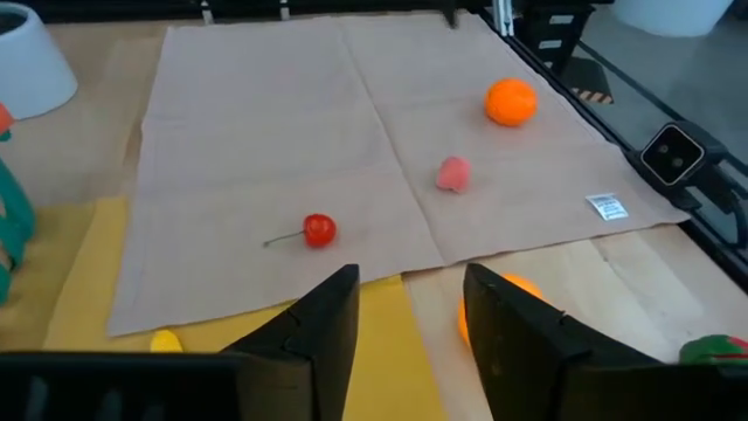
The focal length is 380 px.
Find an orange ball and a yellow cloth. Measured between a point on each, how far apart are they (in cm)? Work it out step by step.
Orange ball: at (510, 97), depth ≈ 38.8 cm
Yellow cloth: at (393, 392), depth ≈ 22.1 cm
Offset across the image ≈ 25.8 cm
Depth offset = 38.8 - 22.1 = 16.7 cm
Distance = √(offset across the image² + depth offset²) = √(25.8² + 16.7²) = 30.7 cm
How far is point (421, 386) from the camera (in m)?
0.225
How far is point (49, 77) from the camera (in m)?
0.366
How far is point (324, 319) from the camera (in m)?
0.069
